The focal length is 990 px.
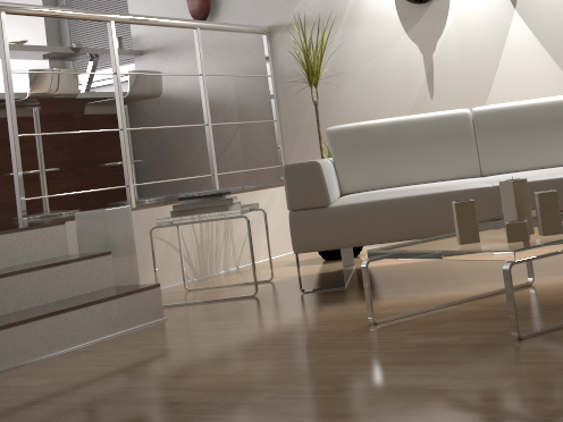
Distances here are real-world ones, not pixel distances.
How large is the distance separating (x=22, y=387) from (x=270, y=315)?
1.09 m

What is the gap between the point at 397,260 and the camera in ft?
17.4

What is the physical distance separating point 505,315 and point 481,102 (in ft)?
8.98

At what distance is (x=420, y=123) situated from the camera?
4.89 m

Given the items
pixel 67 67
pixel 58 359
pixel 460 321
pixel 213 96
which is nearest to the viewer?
pixel 460 321

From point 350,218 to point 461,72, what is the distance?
6.30 feet

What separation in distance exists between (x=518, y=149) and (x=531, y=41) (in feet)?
3.55

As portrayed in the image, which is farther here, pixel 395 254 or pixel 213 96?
pixel 213 96

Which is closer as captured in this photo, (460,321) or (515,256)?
(515,256)

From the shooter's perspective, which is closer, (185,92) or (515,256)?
(515,256)

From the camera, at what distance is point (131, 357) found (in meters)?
3.43

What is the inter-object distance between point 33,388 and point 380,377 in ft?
3.69

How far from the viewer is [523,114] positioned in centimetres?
481

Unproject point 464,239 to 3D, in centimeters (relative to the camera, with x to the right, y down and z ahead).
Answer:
(59, 9, 320)

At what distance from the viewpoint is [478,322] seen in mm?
3213

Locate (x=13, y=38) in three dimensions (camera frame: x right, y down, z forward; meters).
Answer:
(-2.11, -1.36, 7.78)

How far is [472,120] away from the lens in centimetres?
489

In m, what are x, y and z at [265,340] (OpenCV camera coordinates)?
(-0.05, 0.43, 3.41)

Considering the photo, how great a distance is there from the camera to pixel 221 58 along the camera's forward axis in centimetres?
674

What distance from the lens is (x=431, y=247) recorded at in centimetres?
324

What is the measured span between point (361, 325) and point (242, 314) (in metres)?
0.75

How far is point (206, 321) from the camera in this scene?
4.03 metres

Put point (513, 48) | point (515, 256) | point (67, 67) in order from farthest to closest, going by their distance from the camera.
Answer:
1. point (67, 67)
2. point (513, 48)
3. point (515, 256)
